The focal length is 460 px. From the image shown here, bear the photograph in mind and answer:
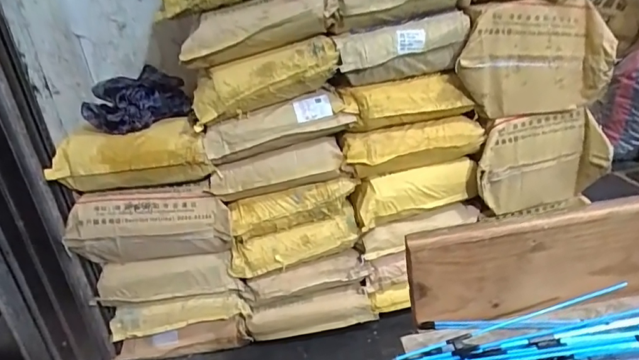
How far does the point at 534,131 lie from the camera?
1350mm

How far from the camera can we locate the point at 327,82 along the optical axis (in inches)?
51.39

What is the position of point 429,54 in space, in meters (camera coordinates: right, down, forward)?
(0.305, -0.346, 1.259)

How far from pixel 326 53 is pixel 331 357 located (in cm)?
90.6

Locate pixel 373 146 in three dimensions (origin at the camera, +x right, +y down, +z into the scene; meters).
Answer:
(0.160, -0.097, 1.338)

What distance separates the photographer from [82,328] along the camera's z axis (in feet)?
4.54

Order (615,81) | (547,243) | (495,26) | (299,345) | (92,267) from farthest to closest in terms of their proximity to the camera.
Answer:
(615,81) > (299,345) > (92,267) > (495,26) > (547,243)

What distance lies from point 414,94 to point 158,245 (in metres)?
0.86

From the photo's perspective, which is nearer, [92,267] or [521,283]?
[521,283]

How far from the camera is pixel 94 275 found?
4.332 ft

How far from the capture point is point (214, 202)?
1336 mm

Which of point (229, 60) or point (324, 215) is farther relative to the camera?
point (324, 215)

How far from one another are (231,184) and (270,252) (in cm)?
24.2

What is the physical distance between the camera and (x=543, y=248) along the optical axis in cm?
40.4

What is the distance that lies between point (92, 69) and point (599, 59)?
1565 mm

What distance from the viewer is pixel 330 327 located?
4.743 ft

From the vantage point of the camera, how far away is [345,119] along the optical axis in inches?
51.25

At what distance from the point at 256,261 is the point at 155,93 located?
1.901 feet

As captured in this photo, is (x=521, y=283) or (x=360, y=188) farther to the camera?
(x=360, y=188)

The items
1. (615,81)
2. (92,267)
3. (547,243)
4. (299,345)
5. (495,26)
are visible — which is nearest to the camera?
(547,243)

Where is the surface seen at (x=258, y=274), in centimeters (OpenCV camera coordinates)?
(-19.0, 29.1, 141.2)

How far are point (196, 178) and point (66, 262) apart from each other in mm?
437

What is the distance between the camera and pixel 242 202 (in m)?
1.39
